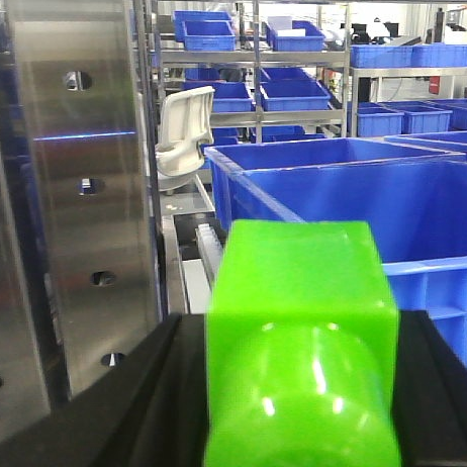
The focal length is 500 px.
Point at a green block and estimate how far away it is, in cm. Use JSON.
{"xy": [297, 285], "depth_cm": 9.3}
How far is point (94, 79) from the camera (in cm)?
21.8
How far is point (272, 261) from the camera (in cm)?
10.1
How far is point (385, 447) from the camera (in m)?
0.08
